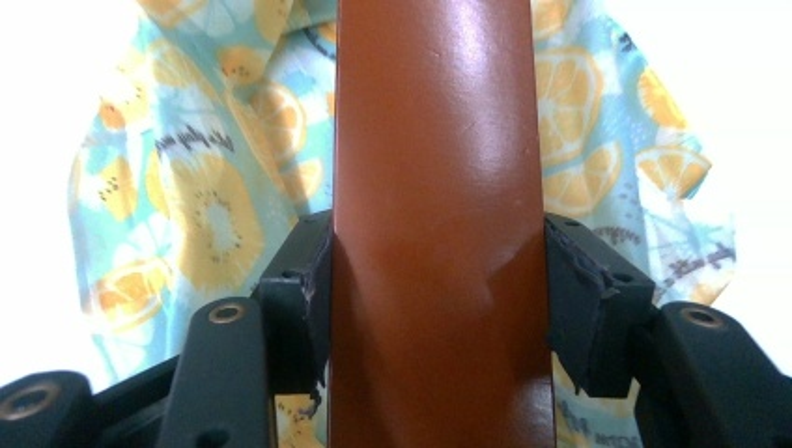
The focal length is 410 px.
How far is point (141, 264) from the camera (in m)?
0.176
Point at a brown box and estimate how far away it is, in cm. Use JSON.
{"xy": [439, 224], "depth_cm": 9.0}
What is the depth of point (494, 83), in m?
0.096
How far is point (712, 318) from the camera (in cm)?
6.4
